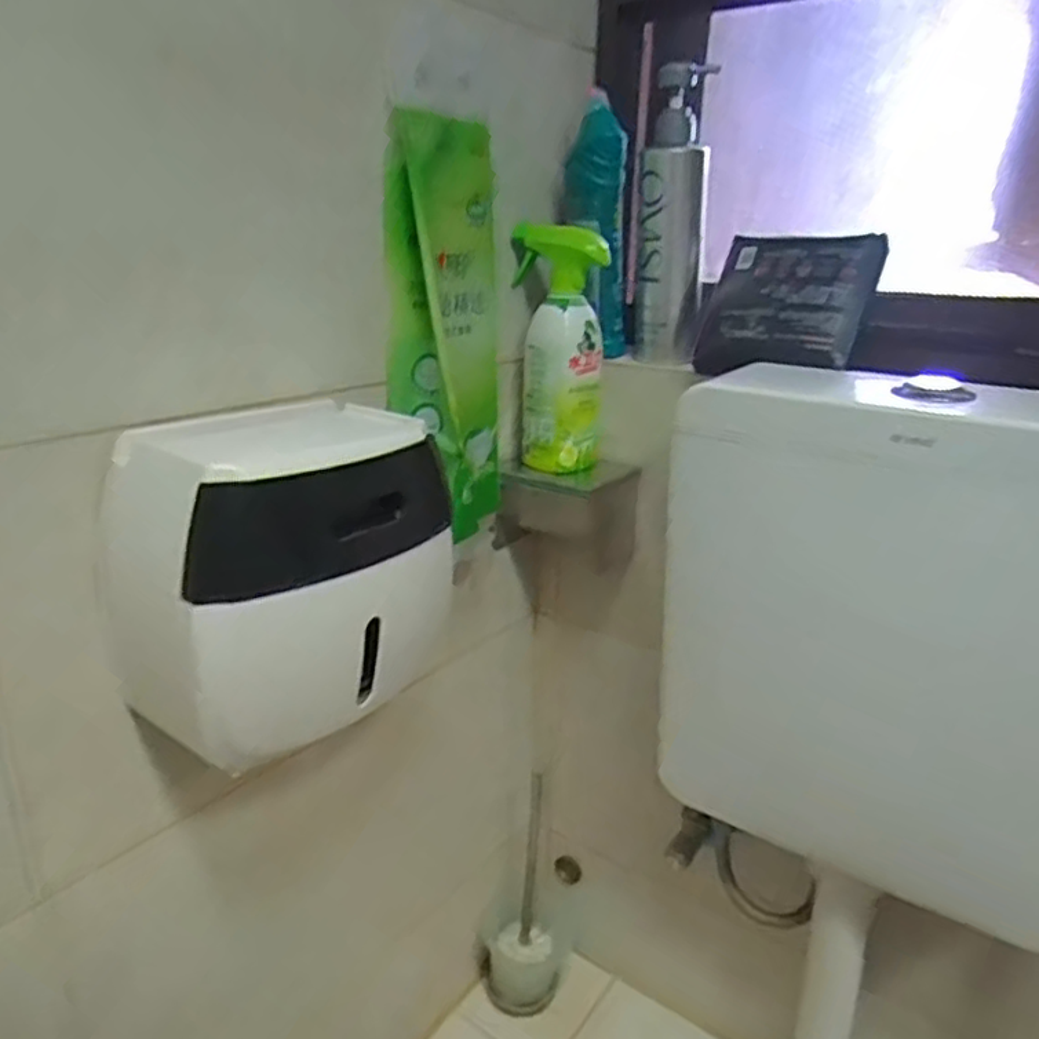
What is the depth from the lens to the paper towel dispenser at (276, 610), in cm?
56.3
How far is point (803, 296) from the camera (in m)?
0.72
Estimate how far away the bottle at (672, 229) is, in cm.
77.5
